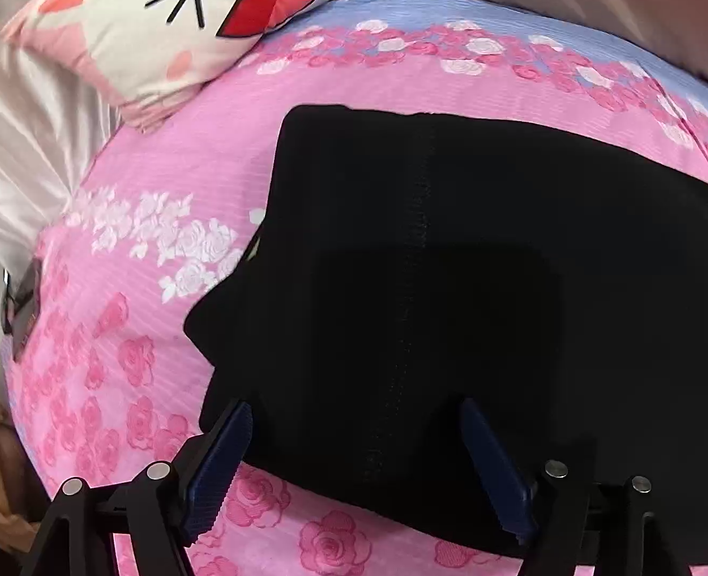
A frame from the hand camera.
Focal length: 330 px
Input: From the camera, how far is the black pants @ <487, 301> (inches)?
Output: 4.5 in
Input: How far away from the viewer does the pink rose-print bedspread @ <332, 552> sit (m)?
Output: 0.101 m
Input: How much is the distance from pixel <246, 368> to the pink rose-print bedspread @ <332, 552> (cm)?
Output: 8.5 cm
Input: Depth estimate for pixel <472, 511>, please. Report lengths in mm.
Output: 89 mm
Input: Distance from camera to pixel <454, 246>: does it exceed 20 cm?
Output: nope
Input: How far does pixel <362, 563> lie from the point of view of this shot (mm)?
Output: 96 mm
